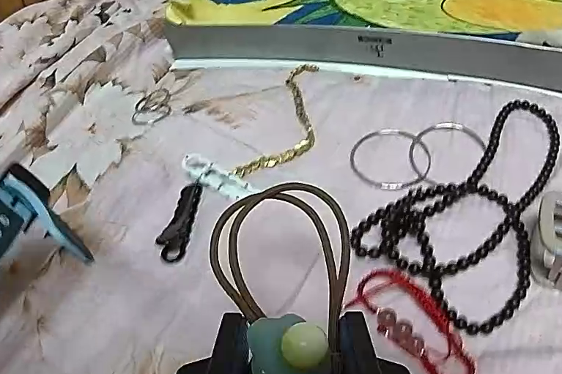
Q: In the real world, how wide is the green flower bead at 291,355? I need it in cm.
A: approximately 1.2 centimeters
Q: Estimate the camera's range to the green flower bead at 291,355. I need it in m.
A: approximately 0.107 meters
